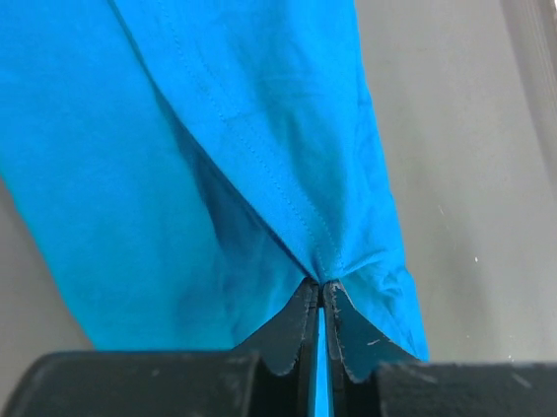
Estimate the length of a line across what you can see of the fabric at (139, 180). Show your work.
True size ≈ 15.9 cm
Edges: (4, 180), (387, 180)
Size in the image = 387 - 4 = 383 px
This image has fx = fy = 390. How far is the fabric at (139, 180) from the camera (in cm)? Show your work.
Depth = focal length * true size / size in the image = 390 * 15.9 / 383 = 16.2 cm
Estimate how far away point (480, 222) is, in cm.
26.4
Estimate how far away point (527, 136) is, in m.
0.294
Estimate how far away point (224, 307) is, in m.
0.157
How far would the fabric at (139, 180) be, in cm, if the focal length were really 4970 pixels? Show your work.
Depth = focal length * true size / size in the image = 4970 * 15.9 / 383 = 206.3 cm
